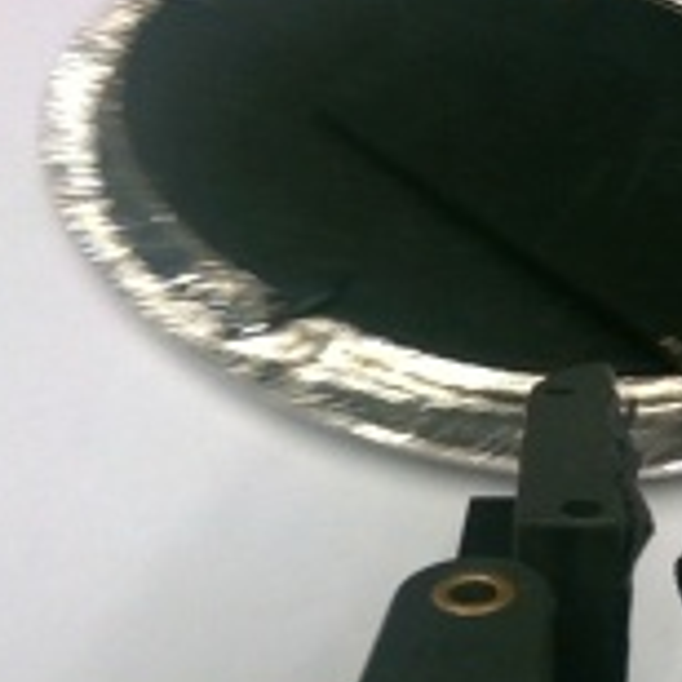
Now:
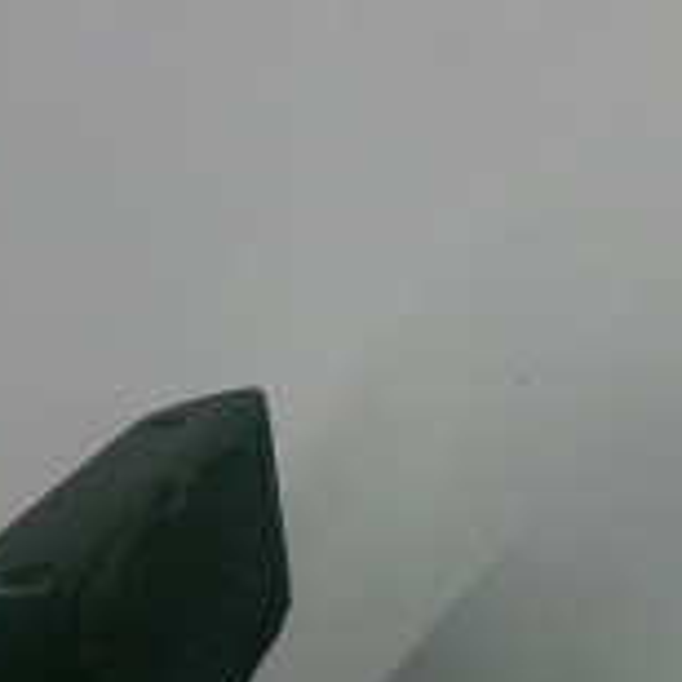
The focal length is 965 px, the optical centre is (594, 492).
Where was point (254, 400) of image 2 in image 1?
on the gripper
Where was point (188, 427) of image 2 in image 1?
on the gripper
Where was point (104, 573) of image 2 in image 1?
on the gripper
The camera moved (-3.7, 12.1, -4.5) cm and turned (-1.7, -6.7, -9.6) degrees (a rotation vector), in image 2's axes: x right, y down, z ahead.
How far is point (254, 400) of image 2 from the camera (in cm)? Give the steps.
Same point in image 1: it moves with the camera, so can't triangulate
Depth by eye ≈ 9.8 cm
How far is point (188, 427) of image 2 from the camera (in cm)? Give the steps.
Same point in image 1: it moves with the camera, so can't triangulate
Depth by eye ≈ 9.1 cm
